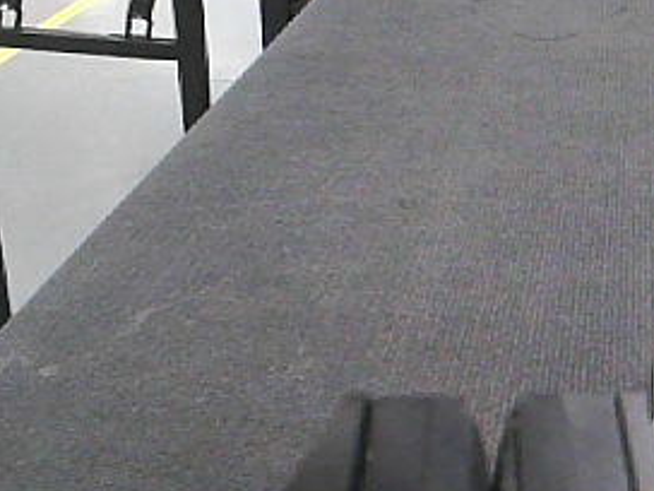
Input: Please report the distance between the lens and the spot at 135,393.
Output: 15.7 in.
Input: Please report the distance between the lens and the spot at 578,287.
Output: 17.2 in.
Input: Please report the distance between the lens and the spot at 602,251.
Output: 18.1 in.
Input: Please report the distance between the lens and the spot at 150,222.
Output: 20.2 in.
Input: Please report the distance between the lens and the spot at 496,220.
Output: 19.4 in.
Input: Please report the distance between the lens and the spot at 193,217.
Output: 20.2 in.
